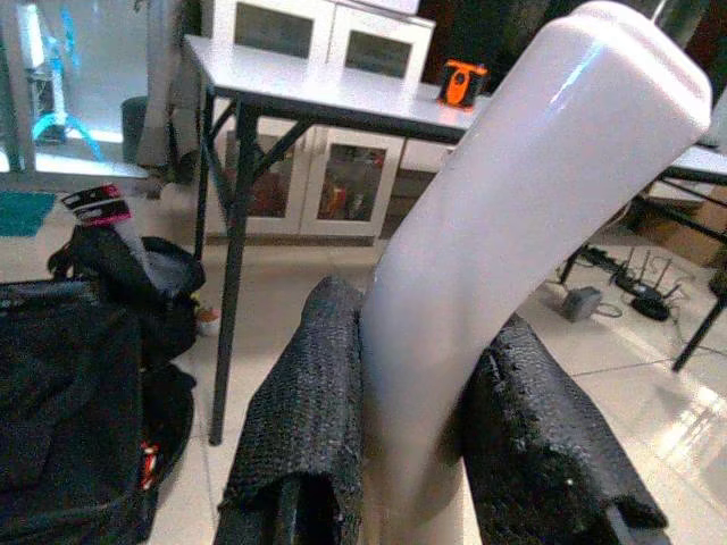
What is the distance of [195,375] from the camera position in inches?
39.80

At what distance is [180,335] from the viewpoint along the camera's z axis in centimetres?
102.9

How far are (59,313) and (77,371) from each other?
166 mm

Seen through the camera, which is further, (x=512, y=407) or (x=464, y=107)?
(x=464, y=107)

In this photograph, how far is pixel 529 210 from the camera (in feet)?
0.21

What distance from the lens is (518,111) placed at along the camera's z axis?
0.208 feet

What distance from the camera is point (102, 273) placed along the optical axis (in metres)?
0.88

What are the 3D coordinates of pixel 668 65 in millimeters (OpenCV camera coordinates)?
(42, -28, 63)

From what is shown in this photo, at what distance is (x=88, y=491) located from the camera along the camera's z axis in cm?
55.9

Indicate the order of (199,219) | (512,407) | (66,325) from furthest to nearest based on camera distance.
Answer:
1. (199,219)
2. (66,325)
3. (512,407)

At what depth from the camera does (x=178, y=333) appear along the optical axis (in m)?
1.02

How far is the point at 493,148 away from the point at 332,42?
1.44 m

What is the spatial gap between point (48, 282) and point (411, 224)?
97.2cm

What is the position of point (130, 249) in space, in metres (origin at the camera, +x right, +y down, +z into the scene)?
(-0.473, -0.040, 0.932)

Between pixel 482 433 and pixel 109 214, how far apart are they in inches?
40.62

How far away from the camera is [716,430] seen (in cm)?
120.8

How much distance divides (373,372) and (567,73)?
0.05m

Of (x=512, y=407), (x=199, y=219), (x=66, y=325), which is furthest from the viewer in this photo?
(x=199, y=219)

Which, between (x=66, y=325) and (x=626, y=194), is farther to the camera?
(x=66, y=325)

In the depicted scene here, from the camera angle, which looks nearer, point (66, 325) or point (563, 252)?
point (563, 252)

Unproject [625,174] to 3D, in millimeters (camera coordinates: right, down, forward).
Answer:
(36, -13, 63)

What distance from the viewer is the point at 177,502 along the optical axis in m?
0.77

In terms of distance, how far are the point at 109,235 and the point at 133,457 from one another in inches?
19.31
